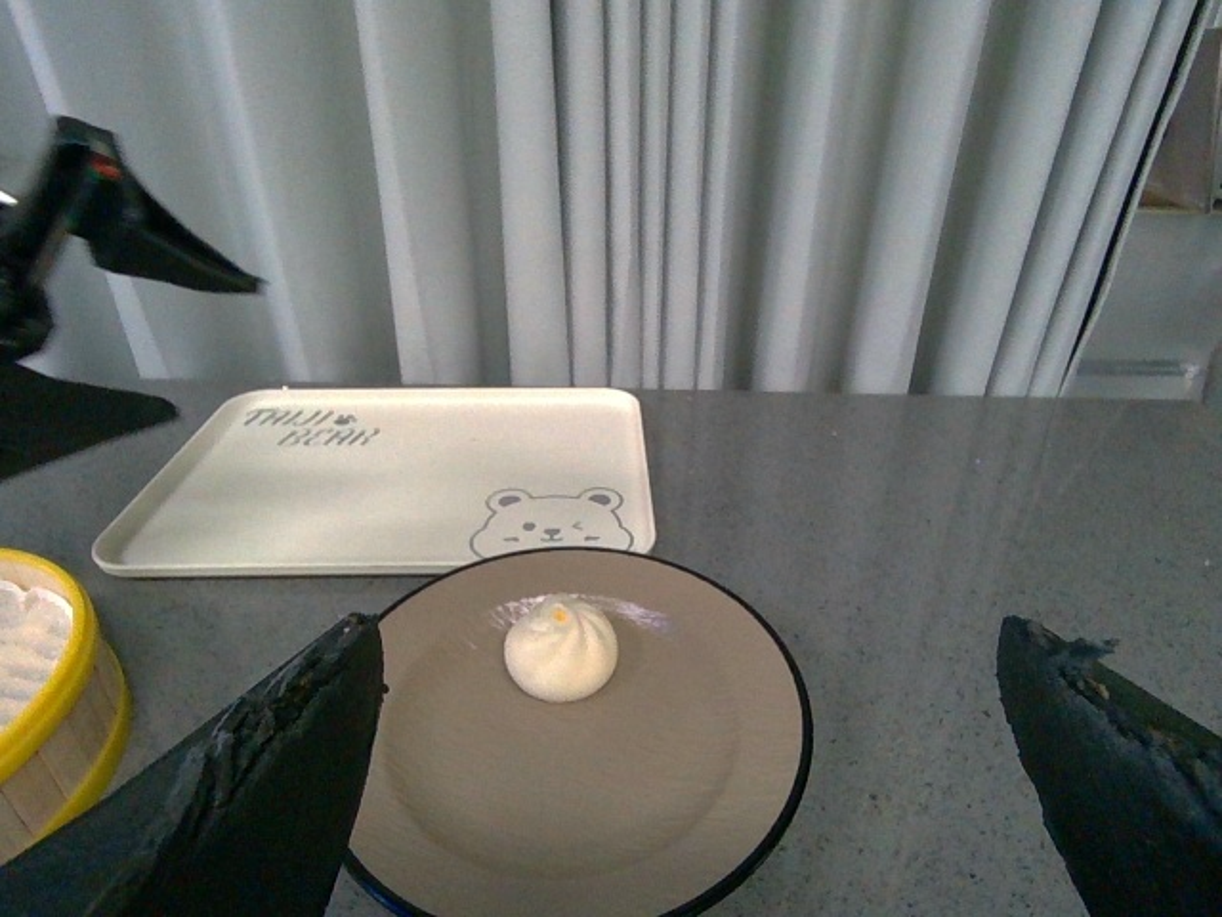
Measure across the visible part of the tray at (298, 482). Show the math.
Physical size ≈ 38.3 cm
Opposite edges: (148, 484), (649, 478)
Apparent size = sqrt((649 - 148)^2 + (484 - 478)^2) = 501 px
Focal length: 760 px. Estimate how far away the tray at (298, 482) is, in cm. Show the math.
Distance = focal length * physical size / apparent size = 760 * 38.3 / 501 = 58.1 cm
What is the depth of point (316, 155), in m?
0.66
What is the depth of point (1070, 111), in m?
0.61
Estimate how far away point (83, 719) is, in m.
0.34
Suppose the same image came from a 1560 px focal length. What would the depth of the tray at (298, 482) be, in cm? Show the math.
Distance = focal length * physical size / apparent size = 1560 * 38.3 / 501 = 119.3 cm
